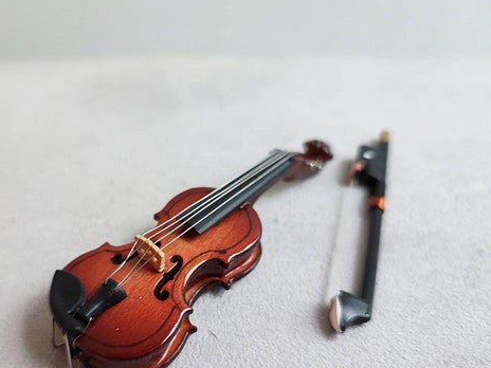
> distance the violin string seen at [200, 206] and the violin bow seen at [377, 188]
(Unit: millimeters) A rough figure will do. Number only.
49
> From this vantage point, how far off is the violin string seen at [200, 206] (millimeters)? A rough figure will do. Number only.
150
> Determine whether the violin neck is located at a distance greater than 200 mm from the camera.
no
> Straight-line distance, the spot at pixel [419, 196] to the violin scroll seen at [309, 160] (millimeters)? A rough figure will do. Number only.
29
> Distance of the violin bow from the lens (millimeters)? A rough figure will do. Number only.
173
